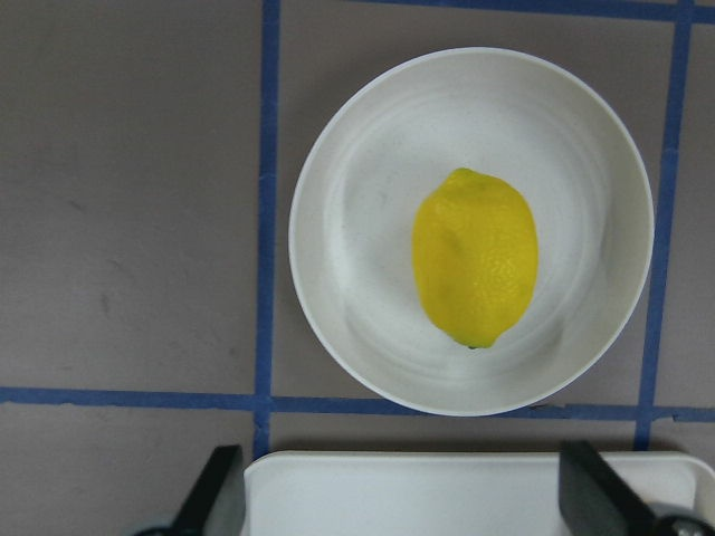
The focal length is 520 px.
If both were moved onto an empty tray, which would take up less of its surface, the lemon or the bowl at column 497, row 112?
The lemon
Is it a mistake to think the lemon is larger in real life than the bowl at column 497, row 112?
Yes
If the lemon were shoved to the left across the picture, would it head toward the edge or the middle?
The middle
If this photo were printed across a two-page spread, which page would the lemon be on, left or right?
Right
